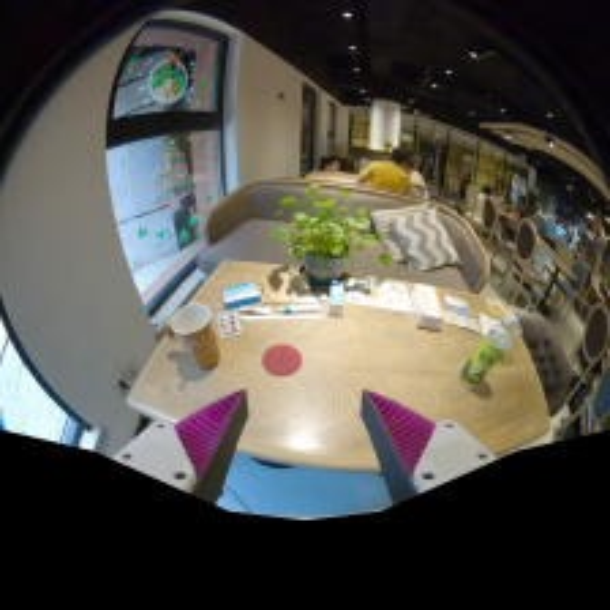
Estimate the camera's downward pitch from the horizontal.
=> About 40 degrees.
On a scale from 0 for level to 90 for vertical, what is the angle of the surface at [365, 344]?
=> About 0 degrees.
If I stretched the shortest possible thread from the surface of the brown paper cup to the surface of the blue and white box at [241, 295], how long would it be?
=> About 5.4 inches.
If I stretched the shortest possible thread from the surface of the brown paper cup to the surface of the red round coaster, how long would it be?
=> About 3.6 inches.
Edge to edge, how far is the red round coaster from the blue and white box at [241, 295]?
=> About 6.6 inches.
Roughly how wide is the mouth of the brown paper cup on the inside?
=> About 3.3 inches.
